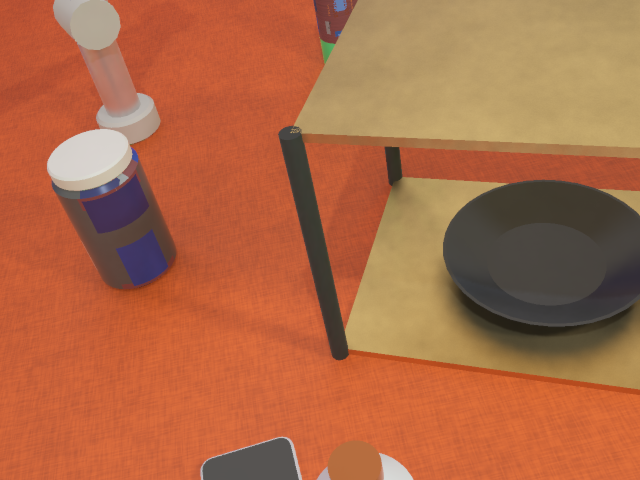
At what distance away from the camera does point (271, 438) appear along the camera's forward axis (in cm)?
57.4

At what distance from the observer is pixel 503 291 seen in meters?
0.629

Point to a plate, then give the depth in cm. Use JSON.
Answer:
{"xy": [546, 252], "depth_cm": 65.4}

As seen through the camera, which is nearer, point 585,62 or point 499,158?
point 585,62

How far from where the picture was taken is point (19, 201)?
86.3cm

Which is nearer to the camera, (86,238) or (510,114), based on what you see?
(510,114)

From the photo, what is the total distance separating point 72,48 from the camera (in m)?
1.140

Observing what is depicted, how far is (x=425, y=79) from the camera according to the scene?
48.3 centimetres

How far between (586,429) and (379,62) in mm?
312

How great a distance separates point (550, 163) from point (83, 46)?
21.02 inches

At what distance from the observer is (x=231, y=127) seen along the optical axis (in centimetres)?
90.5

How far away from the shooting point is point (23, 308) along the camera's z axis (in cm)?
72.8

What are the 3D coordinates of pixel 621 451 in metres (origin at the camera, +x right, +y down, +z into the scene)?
(0.219, 0.154, 0.520)

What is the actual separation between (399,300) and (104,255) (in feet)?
0.928

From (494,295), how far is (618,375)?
0.387 ft

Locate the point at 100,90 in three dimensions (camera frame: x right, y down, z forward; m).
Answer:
(-0.268, -0.183, 0.875)

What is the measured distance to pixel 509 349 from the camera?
0.590 m

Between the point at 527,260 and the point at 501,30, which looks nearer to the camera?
the point at 501,30
